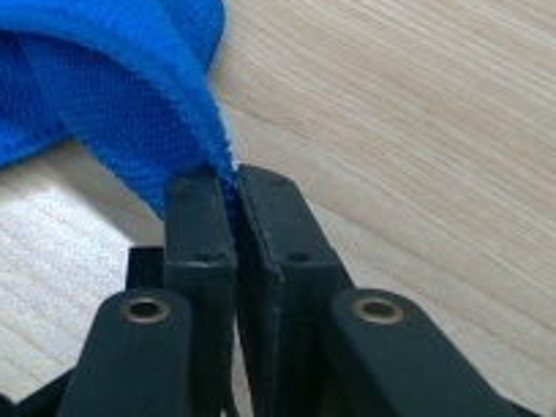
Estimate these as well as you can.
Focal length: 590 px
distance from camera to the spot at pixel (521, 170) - 6.0 in
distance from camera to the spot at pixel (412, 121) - 6.2 in
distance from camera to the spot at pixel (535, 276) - 5.6 in
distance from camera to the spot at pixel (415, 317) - 2.8 in
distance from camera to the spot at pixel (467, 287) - 5.4 in
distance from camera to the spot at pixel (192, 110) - 3.9 in
